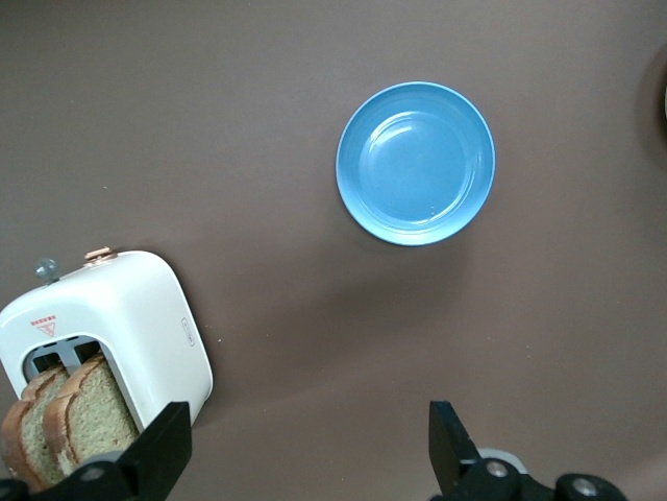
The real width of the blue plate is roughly 20 centimeters.
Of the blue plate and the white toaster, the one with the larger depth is the blue plate.
